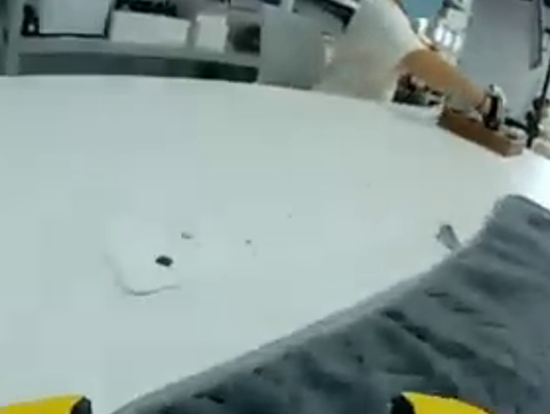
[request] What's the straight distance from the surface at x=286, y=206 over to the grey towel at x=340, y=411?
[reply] 22.1 cm
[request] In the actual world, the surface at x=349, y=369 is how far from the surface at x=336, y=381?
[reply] 1.3 cm
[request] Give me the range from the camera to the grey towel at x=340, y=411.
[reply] 15.9 cm
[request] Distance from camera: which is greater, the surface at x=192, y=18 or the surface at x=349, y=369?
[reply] the surface at x=192, y=18
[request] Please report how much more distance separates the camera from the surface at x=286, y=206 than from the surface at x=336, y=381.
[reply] 18.7 cm
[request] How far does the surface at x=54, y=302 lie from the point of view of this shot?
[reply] 18.3 cm
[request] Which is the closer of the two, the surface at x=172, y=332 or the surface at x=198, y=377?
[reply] the surface at x=198, y=377
